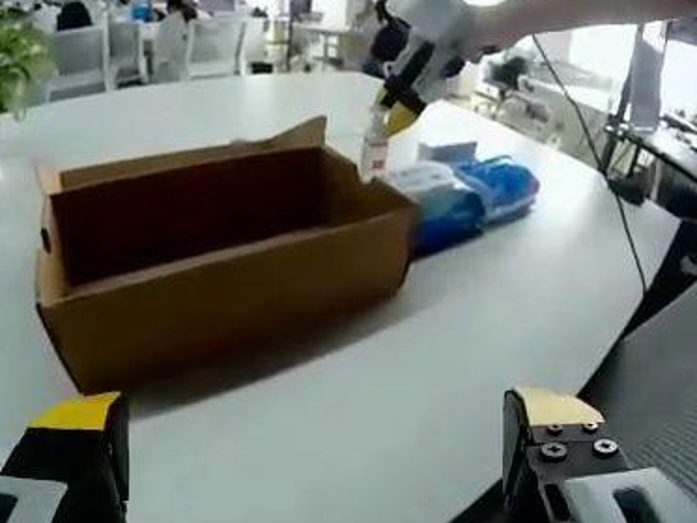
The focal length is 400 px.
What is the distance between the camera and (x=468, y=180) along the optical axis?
0.46 meters

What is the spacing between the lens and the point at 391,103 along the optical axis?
0.45 metres

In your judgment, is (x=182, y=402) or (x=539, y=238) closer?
(x=182, y=402)

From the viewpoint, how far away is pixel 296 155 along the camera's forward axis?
0.40 m

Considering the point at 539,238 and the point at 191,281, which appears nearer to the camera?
the point at 191,281

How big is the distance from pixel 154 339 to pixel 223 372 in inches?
2.37

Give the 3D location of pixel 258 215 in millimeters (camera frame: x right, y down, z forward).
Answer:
(-94, -48, 405)

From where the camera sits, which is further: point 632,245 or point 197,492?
point 632,245

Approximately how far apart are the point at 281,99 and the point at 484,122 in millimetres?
535

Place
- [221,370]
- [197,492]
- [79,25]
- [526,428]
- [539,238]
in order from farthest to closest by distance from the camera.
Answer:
[79,25], [539,238], [221,370], [197,492], [526,428]

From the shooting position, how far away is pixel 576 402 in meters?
0.10

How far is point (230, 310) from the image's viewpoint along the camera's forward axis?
0.26 m

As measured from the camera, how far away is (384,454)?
0.24 metres

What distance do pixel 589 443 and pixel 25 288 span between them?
430 mm

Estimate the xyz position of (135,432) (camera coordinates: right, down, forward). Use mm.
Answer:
(-136, 117, 217)

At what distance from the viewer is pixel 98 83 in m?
1.92

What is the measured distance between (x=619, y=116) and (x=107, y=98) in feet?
4.68

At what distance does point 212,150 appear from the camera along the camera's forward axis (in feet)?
1.62

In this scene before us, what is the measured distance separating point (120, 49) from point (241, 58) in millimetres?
1015

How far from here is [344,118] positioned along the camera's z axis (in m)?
0.81

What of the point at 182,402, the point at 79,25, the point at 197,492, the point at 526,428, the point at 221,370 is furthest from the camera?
the point at 79,25

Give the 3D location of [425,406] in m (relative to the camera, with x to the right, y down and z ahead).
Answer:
(0.057, 0.106, 0.273)

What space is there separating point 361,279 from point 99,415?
9.90 inches
